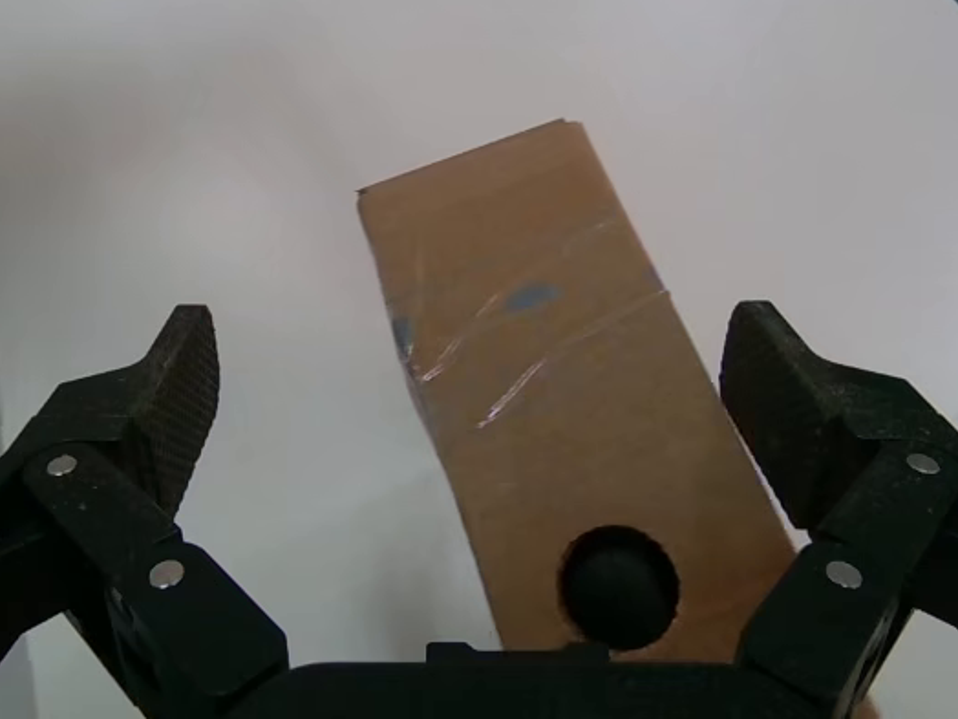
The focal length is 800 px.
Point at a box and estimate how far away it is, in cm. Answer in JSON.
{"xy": [556, 372], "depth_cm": 15.3}
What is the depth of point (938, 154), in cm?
43.3
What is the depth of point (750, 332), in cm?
14.4
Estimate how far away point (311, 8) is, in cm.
51.8
